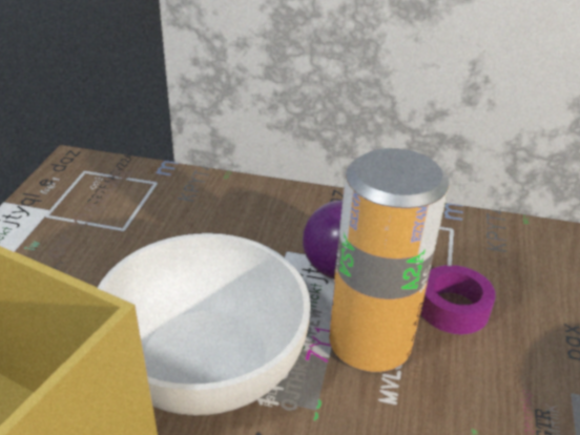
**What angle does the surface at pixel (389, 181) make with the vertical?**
about 90°

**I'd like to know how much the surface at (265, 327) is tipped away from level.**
about 42°

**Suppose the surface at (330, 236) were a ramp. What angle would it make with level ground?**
about 51°

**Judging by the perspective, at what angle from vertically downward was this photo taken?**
about 53°

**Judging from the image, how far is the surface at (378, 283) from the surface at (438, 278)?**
about 11.1cm

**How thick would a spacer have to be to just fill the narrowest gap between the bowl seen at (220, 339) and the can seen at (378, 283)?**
about 1.7cm

